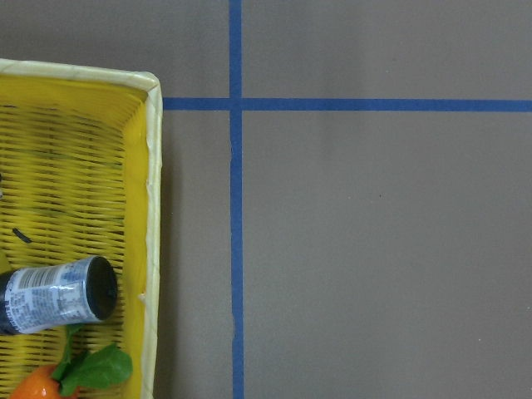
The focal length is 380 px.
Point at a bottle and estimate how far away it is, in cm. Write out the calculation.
Location: (59, 295)
Edges: (51, 266), (61, 325)
Size in the image = √((61 - 51)² + (325 - 266)²) = 60 px
Real size ≈ 4.3 cm
Depth = focal length × real size / size in the image = 380 × 4.3 / 60 = 27.2 cm
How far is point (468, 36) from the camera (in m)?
0.327
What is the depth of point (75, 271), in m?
0.272
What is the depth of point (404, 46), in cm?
32.3
